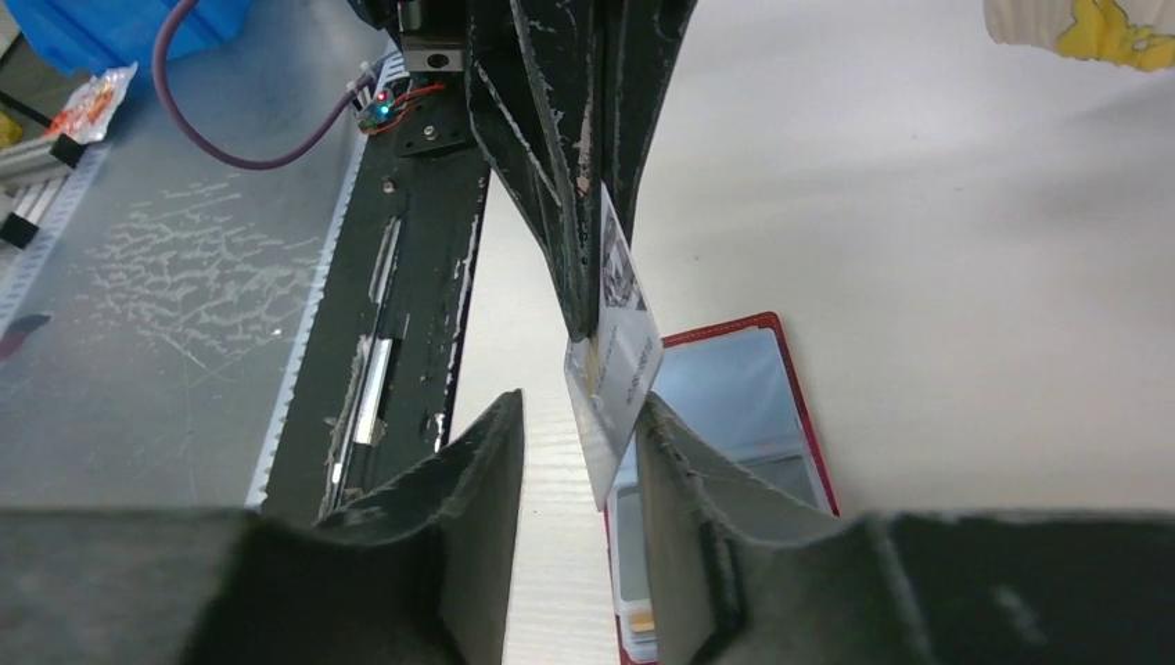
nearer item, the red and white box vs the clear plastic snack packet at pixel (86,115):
the red and white box
